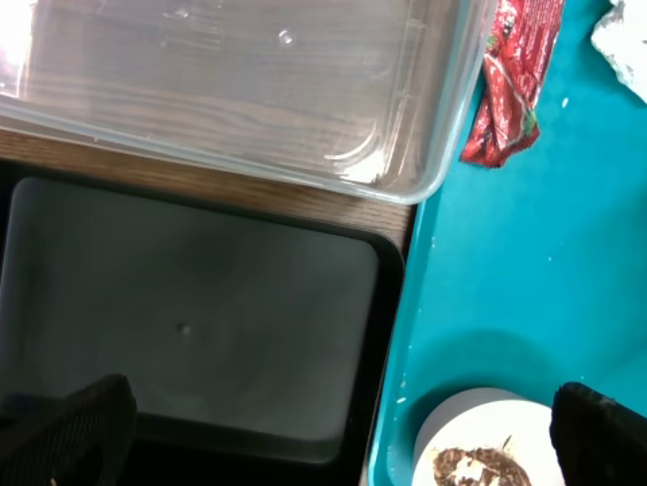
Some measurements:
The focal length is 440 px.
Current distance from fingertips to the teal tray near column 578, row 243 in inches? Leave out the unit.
10.9
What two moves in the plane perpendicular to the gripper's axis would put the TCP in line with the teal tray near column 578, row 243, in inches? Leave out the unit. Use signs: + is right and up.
[6.6, -2.5]
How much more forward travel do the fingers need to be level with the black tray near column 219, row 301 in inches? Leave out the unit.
7.3
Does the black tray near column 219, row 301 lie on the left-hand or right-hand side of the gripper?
left
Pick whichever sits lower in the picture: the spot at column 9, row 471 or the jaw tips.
the spot at column 9, row 471
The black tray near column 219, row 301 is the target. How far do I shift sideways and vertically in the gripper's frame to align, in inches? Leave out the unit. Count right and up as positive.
[-3.4, -3.9]
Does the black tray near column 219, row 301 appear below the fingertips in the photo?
no
